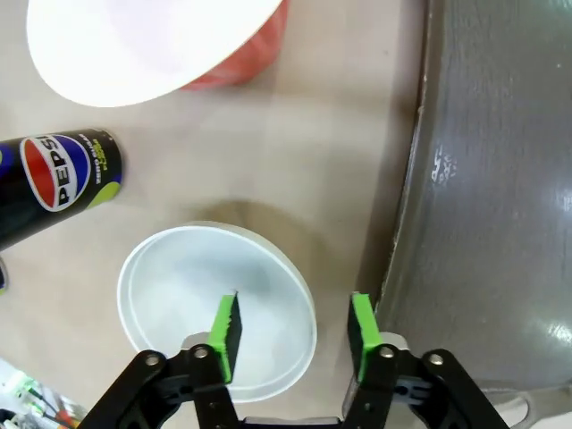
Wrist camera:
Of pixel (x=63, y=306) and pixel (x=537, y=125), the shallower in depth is pixel (x=537, y=125).
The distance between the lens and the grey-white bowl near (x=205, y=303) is 0.197 m.
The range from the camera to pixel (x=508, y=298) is 0.182 m.
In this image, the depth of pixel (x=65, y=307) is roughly 0.236 m.
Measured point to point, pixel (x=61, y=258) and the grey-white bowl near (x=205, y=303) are 0.137 m apart.
